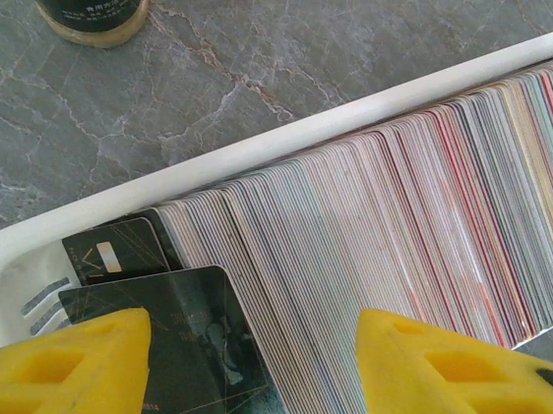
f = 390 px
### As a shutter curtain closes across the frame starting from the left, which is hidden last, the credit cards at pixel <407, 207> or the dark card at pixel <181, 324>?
The credit cards.

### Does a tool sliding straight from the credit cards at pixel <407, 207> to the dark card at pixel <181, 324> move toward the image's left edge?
Yes.

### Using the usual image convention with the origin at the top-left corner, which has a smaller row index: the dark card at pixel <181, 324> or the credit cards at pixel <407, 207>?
The credit cards.

